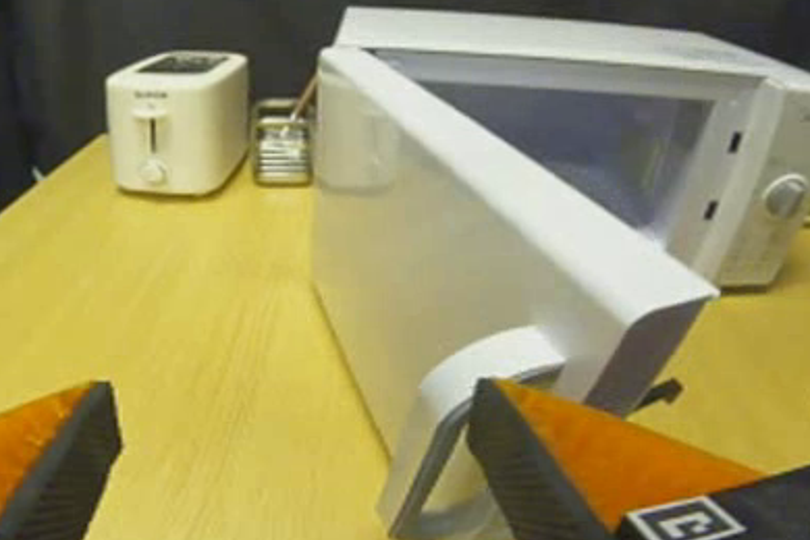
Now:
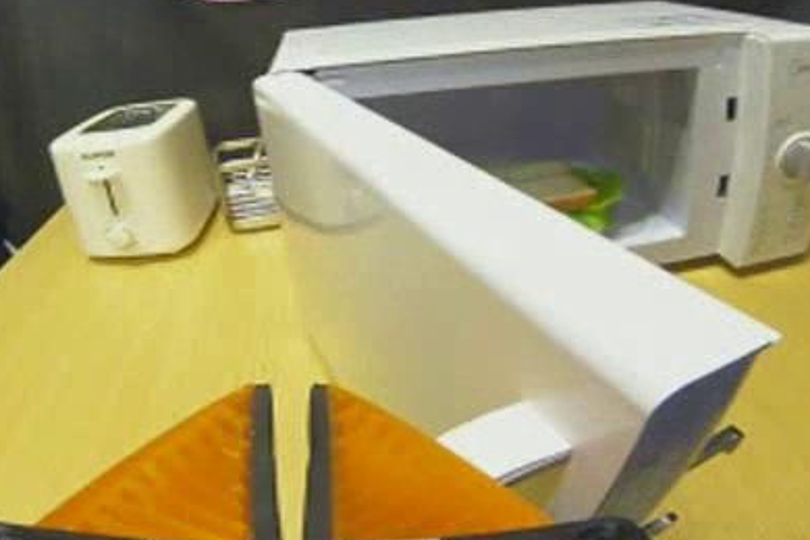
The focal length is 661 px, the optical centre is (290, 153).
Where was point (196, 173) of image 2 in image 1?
[235, 124]
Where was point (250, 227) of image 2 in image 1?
[273, 181]
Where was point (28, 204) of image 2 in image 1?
[65, 134]
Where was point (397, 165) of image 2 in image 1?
[429, 151]
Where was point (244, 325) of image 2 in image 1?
[252, 268]
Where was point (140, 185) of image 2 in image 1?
[182, 128]
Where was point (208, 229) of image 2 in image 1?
[235, 178]
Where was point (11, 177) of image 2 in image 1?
[54, 108]
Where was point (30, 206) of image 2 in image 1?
[67, 137]
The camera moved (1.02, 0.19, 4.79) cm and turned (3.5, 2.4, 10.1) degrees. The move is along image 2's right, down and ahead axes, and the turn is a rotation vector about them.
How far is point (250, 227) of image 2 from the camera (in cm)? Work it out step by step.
Match in image 1: (273, 181)
Lens distortion: too large to triangulate
Depth ≈ 71.7 cm
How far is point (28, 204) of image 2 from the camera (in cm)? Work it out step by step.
Match in image 1: (65, 134)
Lens distortion: too large to triangulate
Depth ≈ 88.2 cm
